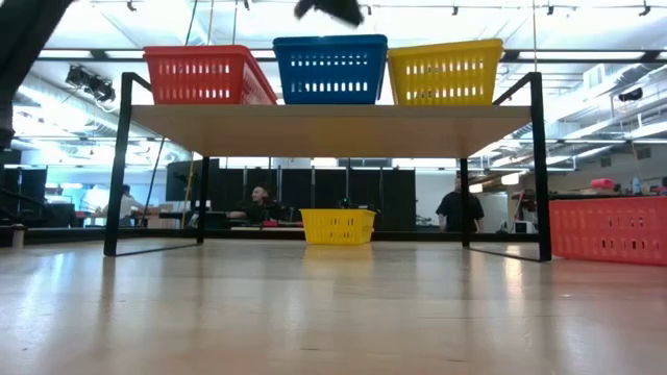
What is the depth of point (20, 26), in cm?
39.1
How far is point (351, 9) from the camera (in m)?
0.55
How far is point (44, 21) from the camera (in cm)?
41.4
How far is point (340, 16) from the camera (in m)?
0.57
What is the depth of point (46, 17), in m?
0.41
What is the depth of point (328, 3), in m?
0.56
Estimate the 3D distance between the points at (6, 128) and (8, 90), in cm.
4.6
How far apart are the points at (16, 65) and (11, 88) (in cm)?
2.9
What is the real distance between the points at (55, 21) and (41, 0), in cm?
3.3
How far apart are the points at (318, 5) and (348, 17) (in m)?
0.05
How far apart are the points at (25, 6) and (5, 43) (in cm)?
4.9
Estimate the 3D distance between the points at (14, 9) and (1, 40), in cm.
3.9
